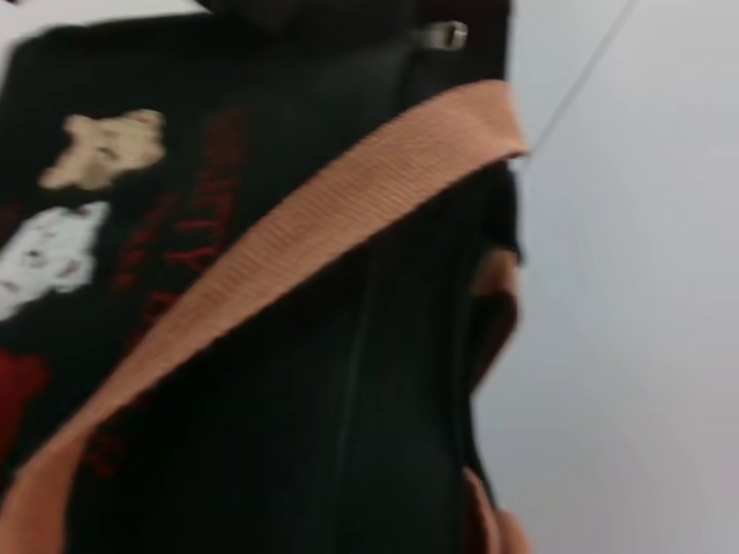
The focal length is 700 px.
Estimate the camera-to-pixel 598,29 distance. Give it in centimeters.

70.9

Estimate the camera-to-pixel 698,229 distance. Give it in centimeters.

59.1

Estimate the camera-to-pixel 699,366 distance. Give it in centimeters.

55.0

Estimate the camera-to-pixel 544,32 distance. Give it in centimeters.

73.2

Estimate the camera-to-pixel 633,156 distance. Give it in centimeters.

63.9

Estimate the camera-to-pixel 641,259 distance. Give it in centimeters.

59.8

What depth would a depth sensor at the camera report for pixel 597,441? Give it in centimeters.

55.5

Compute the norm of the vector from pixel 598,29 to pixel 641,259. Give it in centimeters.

25.9

